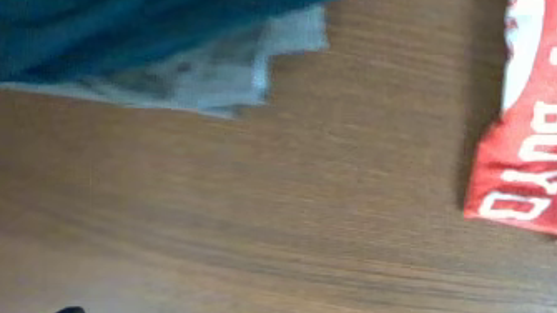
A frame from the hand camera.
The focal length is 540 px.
What depth would a depth sensor at the camera report for the spot at pixel column 273, row 237? I need it in mm. Roughly is fine. Return JSON.
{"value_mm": 411}
What depth would a depth sensor at the camera report for the spot at pixel column 293, row 180? I need it in mm. Roughly is fine. Return JSON.
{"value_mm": 407}
What depth would a depth sensor at the camera report for the spot at pixel column 486, row 17? I need it in mm. Roughly is fine. Return JSON.
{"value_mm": 373}
